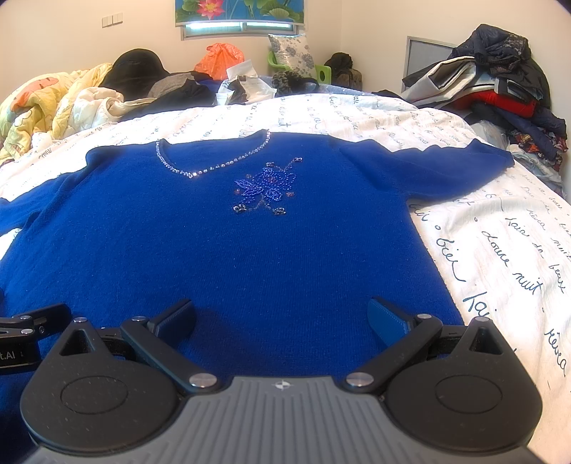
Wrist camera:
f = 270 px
Say how far the spot at <263, 162> is from the spot at <268, 420>.
A: 11.3 inches B: 6.4 inches C: 3.6 inches D: 2.0 inches
Answer: A
Need to know if the spot at <94, 287> is further from the camera than the spot at <263, 162>.
A: No B: Yes
Answer: A
Please report the distance between the lens and the spot at <202, 304>.
A: 5.8 inches B: 10.6 inches
Answer: A
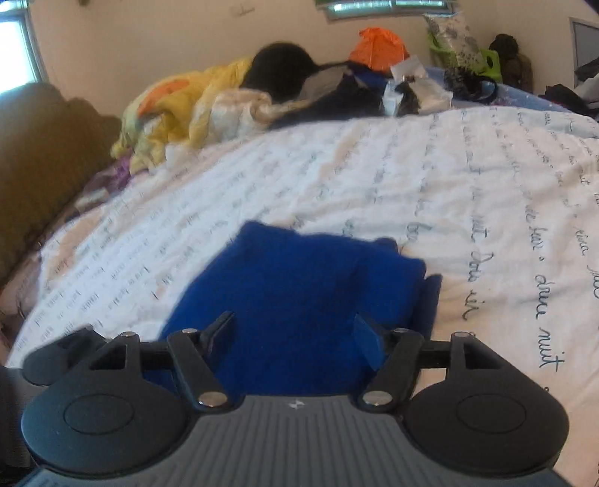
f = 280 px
Say how far the spot at <290, 24> is from the yellow blanket @ <176, 105>.
A: 56.4 inches B: 100.9 inches C: 17.6 inches D: 31.5 inches
Answer: A
Need to know if the spot at <99, 209> is further from the camera than the spot at <213, 128>.
A: No B: Yes
Answer: A
Please report the distance between the lens and the yellow blanket @ <176, 105>.
A: 30.4 inches B: 15.3 inches
Answer: A
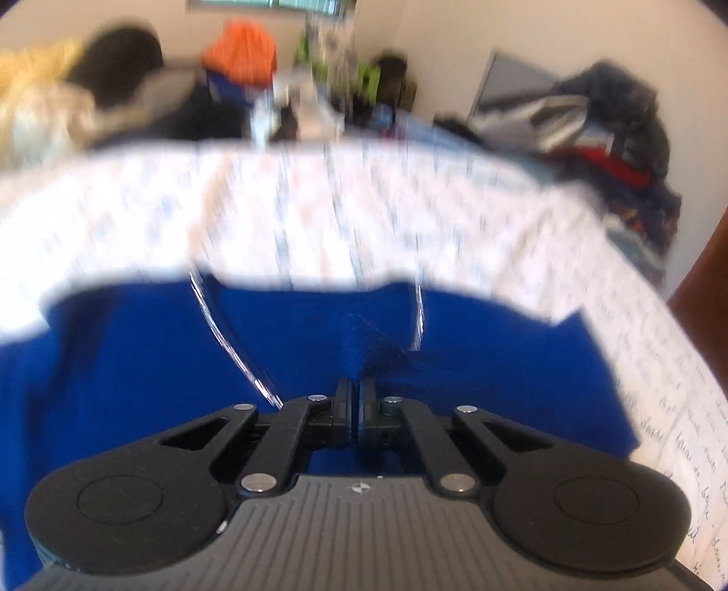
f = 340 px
Say how far the white sheet @ <318, 204> is from the blue sweater @ <136, 363>.
A: 14.7 inches B: 23.6 inches C: 9.1 inches D: 5.7 inches
Answer: C
Need to know if the blue sweater @ <136, 363> is further from the camera than the white sheet @ <318, 204>.
A: No B: Yes
Answer: A
Please report the distance between the lens and the spot at <230, 270>.
A: 2.4 inches B: 9.2 inches C: 4.7 inches D: 17.8 inches
Answer: B
